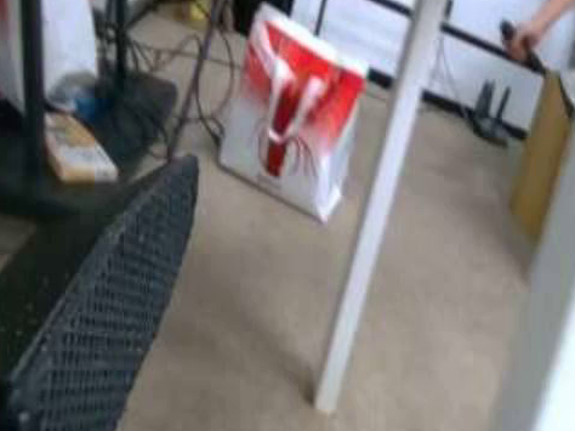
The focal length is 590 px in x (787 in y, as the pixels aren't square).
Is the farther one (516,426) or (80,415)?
(516,426)

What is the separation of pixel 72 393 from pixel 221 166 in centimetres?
142.3

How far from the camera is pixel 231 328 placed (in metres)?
1.02

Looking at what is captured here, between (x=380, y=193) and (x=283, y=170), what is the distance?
2.116 feet

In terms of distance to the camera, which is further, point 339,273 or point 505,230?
point 505,230

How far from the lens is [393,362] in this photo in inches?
42.25

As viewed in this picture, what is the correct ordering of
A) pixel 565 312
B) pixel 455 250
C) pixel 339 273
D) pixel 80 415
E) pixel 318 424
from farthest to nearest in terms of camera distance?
pixel 455 250
pixel 339 273
pixel 318 424
pixel 565 312
pixel 80 415

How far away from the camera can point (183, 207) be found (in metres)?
0.12

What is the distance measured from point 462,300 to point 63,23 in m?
0.93

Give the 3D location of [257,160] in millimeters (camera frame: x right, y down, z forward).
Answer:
(-64, -100, 1460)

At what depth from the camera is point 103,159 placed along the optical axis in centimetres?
111.2

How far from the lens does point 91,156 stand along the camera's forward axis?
1.10 m

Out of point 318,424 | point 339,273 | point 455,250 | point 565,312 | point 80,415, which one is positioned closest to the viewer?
point 80,415

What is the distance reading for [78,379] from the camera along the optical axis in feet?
0.28

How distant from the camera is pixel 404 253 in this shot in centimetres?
144.8

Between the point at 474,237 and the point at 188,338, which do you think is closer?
the point at 188,338

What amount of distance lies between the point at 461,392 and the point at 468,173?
4.075 feet

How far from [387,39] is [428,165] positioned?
0.97m

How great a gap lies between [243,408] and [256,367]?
9.0 cm

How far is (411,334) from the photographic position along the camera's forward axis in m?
1.17

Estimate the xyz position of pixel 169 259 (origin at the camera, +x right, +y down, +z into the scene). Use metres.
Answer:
(-0.021, 0.006, 0.114)

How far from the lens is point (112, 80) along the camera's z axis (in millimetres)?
1476

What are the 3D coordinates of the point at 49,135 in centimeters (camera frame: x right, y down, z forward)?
(-40.6, -10.7, 110.4)
